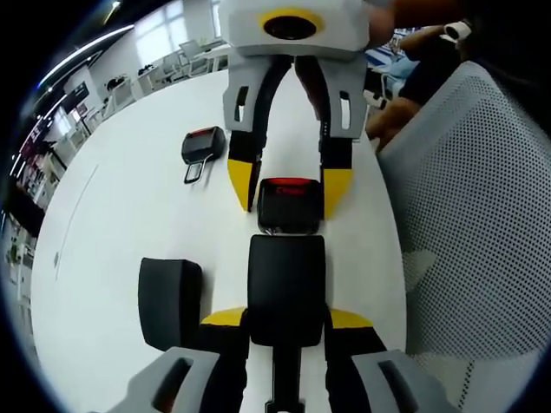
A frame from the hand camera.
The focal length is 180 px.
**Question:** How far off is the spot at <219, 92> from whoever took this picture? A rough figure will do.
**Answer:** Somewhere near 34 cm.

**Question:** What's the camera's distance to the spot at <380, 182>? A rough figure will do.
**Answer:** About 18 cm.

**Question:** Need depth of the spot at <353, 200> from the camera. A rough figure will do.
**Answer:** Its depth is about 17 cm.

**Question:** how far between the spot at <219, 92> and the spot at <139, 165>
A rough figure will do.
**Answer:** Somewhere around 23 cm.

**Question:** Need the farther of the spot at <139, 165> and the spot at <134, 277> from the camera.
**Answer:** The spot at <139, 165>, I'd say.

